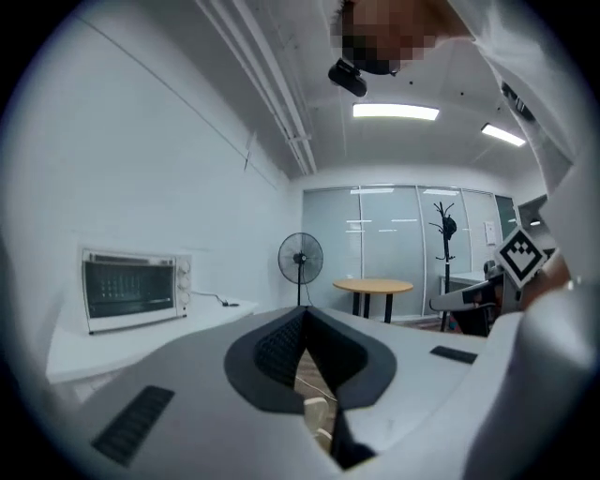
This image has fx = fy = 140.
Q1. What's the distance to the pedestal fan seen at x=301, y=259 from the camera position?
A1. The camera is 2.04 metres from the pedestal fan seen at x=301, y=259.

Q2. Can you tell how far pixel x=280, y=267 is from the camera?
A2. Maybe 1.91 metres.

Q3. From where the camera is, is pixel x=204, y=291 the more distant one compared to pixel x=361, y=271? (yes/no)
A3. No.

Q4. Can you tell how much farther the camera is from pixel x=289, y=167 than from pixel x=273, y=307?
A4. Roughly 0.65 metres.

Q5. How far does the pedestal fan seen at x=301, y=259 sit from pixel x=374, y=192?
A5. Around 1.74 metres.

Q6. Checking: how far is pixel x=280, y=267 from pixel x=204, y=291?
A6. About 1.05 metres.

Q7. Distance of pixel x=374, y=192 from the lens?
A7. 2.30 metres from the camera.

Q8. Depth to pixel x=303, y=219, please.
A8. Pixel x=303, y=219 sits about 2.58 metres away.

